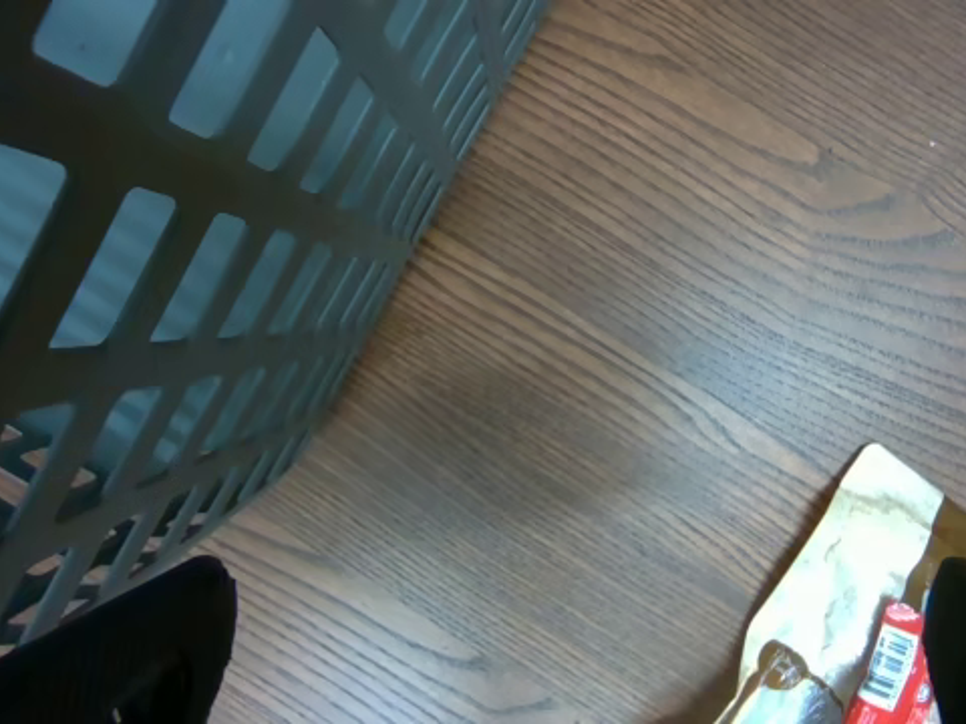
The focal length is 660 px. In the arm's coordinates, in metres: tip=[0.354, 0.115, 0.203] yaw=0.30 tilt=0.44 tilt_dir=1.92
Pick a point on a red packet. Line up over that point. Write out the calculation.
Red packet: at (896, 692)
Going straight down, the gripper lands at: (577, 428)
Gap right in the image ≈ 0.137 m
Gap up in the image ≈ -0.108 m
Image right, in the arm's axes = (cos(yaw), sin(yaw)) = (cos(0.30), sin(0.30)) = (0.955, 0.296)
Image up, in the arm's axes = (-sin(yaw), cos(yaw)) = (-0.296, 0.955)
Move = gap right · image right + gap up · image up = 0.137 · (0.955, 0.296) + (-0.108) · (-0.296, 0.955) = (0.163, -0.063) m
New position = tip + move = (0.354, 0.115) + (0.163, -0.063) = (0.517, 0.052) m
Length of the move = √(0.163² + (-0.063)²) = 0.175 m
Already lined up (within 0.02 m)? 0.175 ≥ 0.02, so no
